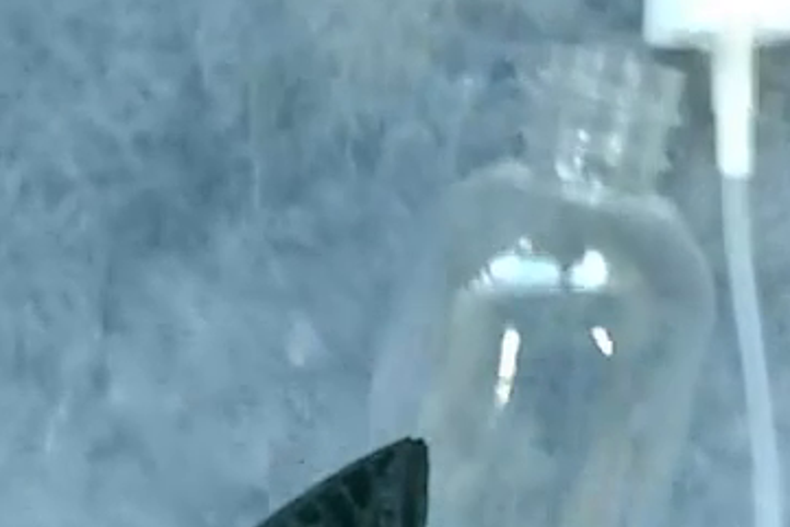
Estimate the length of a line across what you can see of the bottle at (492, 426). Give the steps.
Actual size ≈ 5.0 cm
Opposite edges: (374, 401), (673, 465)
Apparent size = √((673 − 374)² + (465 − 401)²) = 306 px
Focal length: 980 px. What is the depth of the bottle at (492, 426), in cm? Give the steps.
Depth = focal length × actual size ÷ apparent size = 980 × 5.0 ÷ 306 = 16.0 cm
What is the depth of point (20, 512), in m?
0.18
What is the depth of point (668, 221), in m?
0.15
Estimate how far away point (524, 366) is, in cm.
15.8
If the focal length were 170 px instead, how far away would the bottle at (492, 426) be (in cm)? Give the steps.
Depth = focal length × actual size ÷ apparent size = 170 × 5.0 ÷ 306 = 2.8 cm
